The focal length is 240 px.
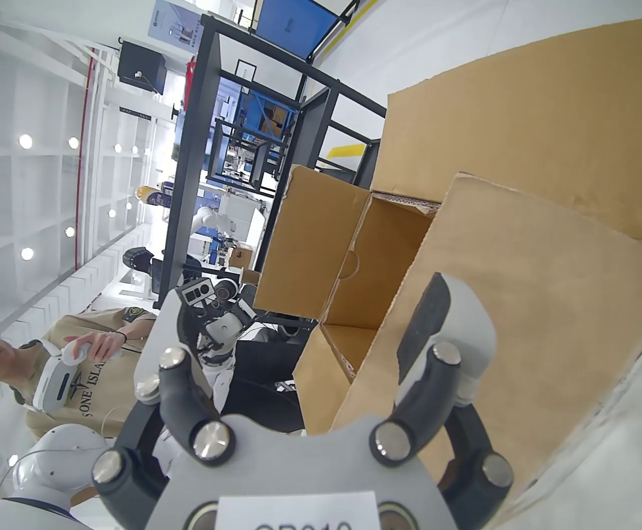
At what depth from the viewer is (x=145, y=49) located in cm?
308.2

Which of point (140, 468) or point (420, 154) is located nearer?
point (140, 468)

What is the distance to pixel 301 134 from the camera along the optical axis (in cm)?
89.5

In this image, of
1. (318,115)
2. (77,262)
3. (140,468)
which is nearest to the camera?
(140,468)

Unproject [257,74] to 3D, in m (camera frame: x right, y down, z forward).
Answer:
(-0.839, -2.807, 3.406)

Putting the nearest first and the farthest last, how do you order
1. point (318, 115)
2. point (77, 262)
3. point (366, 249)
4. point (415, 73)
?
point (366, 249)
point (318, 115)
point (415, 73)
point (77, 262)

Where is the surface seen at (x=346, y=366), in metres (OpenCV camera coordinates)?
(0.043, 0.138, 0.328)

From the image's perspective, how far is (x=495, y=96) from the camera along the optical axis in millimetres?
177

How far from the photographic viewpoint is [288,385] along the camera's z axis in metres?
0.830

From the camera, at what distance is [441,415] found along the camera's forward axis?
0.063 m

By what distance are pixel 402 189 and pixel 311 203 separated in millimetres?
123

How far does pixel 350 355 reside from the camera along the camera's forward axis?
344 mm

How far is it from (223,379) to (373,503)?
521mm

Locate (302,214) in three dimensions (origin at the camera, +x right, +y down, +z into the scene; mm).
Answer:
(-18, -71, 347)

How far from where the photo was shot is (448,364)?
0.228 feet

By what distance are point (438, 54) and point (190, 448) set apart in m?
2.039

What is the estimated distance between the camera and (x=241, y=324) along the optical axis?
16.21 inches

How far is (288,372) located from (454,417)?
2.747 ft

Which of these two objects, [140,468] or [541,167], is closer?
[140,468]

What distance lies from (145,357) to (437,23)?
7.418 ft

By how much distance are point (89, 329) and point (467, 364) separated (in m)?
1.030

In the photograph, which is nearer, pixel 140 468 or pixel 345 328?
pixel 140 468

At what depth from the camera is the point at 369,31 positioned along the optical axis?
226.0 cm
